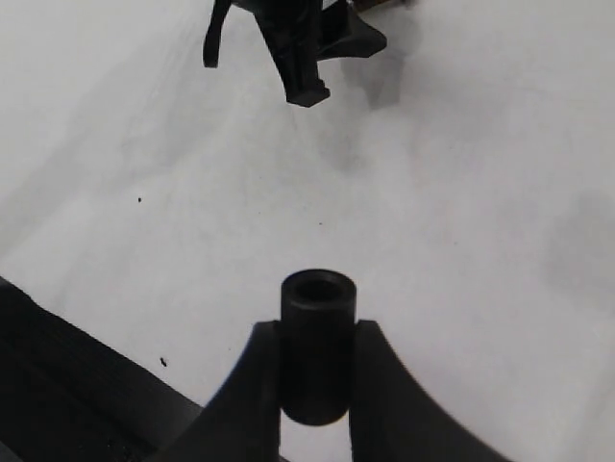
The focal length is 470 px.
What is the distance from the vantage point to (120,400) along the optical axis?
382 mm

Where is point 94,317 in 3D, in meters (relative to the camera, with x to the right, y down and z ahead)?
(-0.182, 0.088, 0.402)

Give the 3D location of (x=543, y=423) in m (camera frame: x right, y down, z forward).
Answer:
(0.143, 0.130, 0.296)

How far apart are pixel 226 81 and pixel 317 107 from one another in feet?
0.280

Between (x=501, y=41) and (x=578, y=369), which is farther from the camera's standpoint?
(x=501, y=41)

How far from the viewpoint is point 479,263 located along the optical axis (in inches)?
12.66

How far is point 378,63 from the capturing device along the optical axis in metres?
0.364

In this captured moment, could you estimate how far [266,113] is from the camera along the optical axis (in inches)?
15.17

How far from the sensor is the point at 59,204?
1.415 ft

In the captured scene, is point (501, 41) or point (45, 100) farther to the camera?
point (45, 100)

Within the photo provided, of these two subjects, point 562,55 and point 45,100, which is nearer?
point 562,55

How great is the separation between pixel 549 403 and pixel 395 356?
25.6 centimetres

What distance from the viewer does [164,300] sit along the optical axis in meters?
0.385

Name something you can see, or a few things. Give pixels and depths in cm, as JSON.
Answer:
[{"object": "black sleeve", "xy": [316, 351], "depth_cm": 10.2}]

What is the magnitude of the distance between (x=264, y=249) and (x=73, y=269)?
178mm

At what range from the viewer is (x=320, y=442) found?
1.095 ft

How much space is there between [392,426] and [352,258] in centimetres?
27.4

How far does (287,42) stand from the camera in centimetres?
25.5
